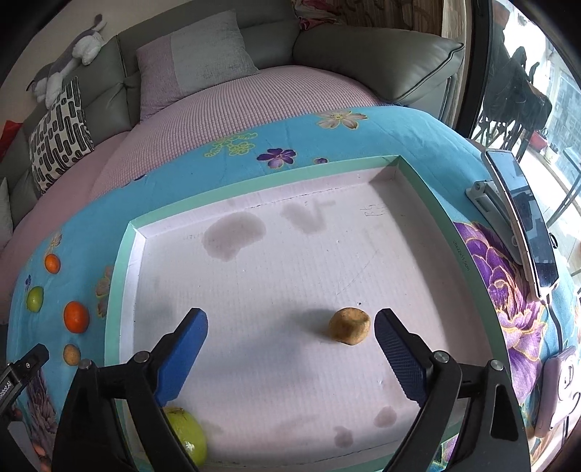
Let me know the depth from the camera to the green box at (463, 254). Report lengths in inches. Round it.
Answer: 5 in
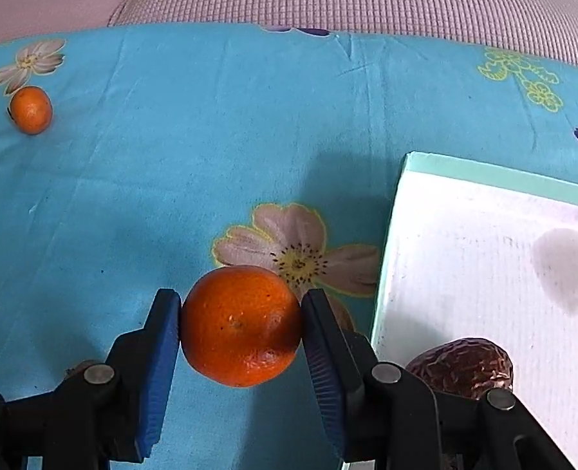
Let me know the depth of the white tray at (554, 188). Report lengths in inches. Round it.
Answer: 7 in
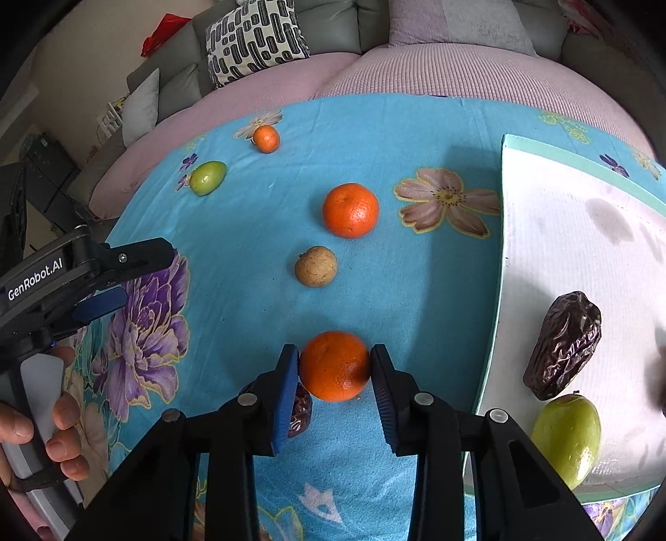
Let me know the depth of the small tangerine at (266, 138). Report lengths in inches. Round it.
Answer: 10 in
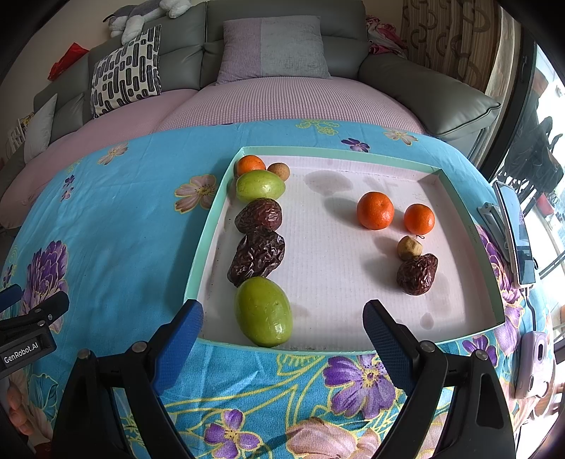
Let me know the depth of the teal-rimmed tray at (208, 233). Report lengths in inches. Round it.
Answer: 7 in
